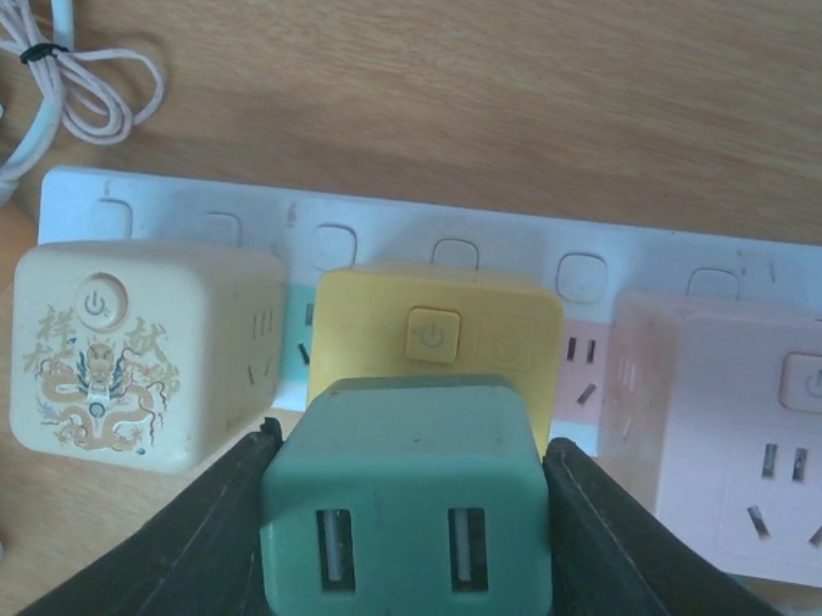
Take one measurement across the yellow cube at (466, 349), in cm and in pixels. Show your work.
True size ~ 5.8 cm
Edge pixels: (314, 321), (557, 367)
Apparent size = sqrt((557 - 314)**2 + (367 - 321)**2) = 247 px
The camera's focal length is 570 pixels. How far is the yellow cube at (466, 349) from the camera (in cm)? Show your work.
Depth = focal length * true size / apparent size = 570 * 5.8 / 247 = 13.4 cm
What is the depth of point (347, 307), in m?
0.135
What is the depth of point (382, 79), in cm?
21.9
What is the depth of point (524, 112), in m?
0.213
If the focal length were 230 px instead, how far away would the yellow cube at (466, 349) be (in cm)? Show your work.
Depth = focal length * true size / apparent size = 230 * 5.8 / 247 = 5.4 cm
